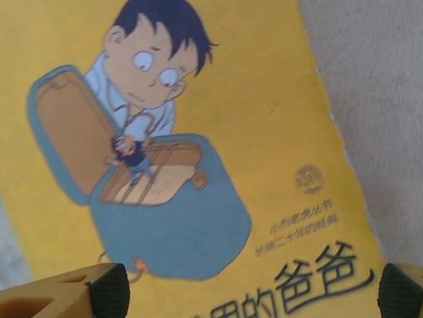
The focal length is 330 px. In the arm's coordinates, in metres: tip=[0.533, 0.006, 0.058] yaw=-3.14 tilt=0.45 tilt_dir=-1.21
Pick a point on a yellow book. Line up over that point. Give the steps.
Yellow book: at (195, 130)
Where the gripper would land: (263, 257)
Offset right in the image ≈ -0.024 m
Offset up in the image ≈ 0.043 m
Image right, in the arm's axes = (cos(yaw), sin(yaw)) = (cos(-3.14), sin(-3.14)) = (-1.000, -0.002)
Image up, in the arm's axes = (-sin(yaw), cos(yaw)) = (0.002, -1.000)
Move = offset right × image right + offset up × image up = -0.024 × (-1.000, -0.002) + 0.043 × (0.002, -1.000) = (0.024, -0.043) m
Target = tip + move = (0.533, 0.006) + (0.024, -0.043) = (0.557, -0.037) m
Distance to move = √(0.024² + (-0.043)²) = 0.049 m
Lined up before moving (within 0.02 m)? 0.049 ≥ 0.02, so no
